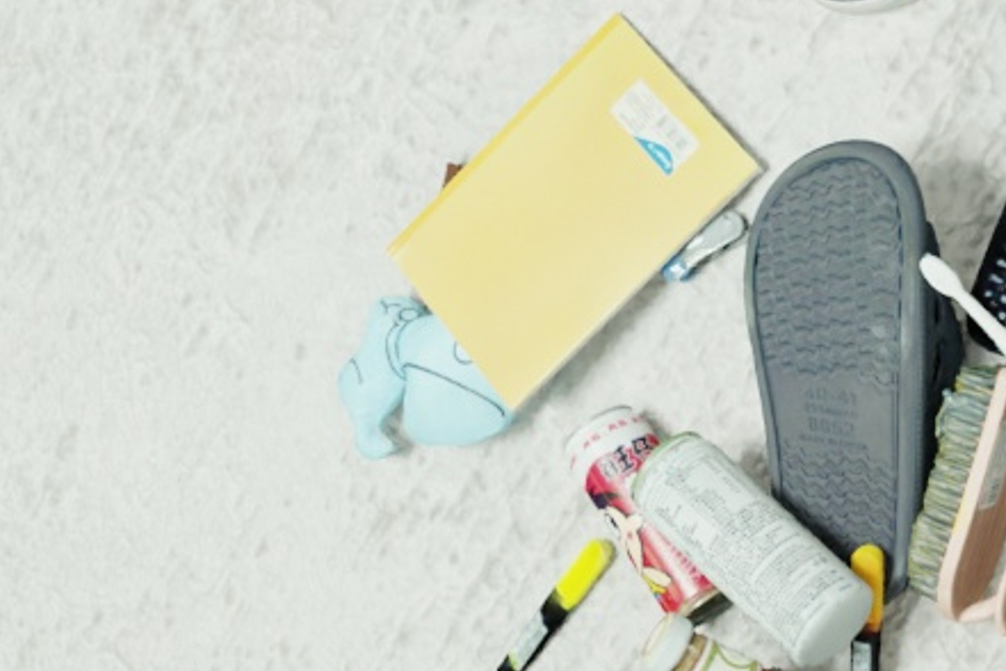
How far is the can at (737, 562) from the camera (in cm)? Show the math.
Edge pixels: (652, 451), (848, 646)
Real size across the line of sight: about 15.3 cm
Size in the image = sqrt((848 - 652)^2 + (646 - 451)^2) = 276 px
Focal length: about 2090 px
Distance from the camera = focal length * real size / size in the image = 2090 * 15.3 / 276 = 115.9 cm
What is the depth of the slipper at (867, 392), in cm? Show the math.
Edge pixels: (826, 145), (894, 589)
Real size across the line of sight: about 24.9 cm
Size in the image = sqrt((894 - 826)^2 + (589 - 145)^2) = 449 px
Distance from the camera = focal length * real size / size in the image = 2090 * 24.9 / 449 = 115.9 cm
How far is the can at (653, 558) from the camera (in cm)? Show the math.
Edge pixels: (594, 416), (712, 613)
Real size across the line of sight: about 13.6 cm
Size in the image = sqrt((712 - 594)^2 + (613 - 416)^2) = 230 px
Distance from the camera = focal length * real size / size in the image = 2090 * 13.6 / 230 = 123.6 cm
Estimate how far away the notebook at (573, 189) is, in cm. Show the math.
Edge pixels: (445, 327), (691, 86)
Real size across the line of sight: about 20.6 cm
Size in the image = sqrt((691 - 445)^2 + (327 - 86)^2) = 344 px
Distance from the camera = focal length * real size / size in the image = 2090 * 20.6 / 344 = 125.2 cm
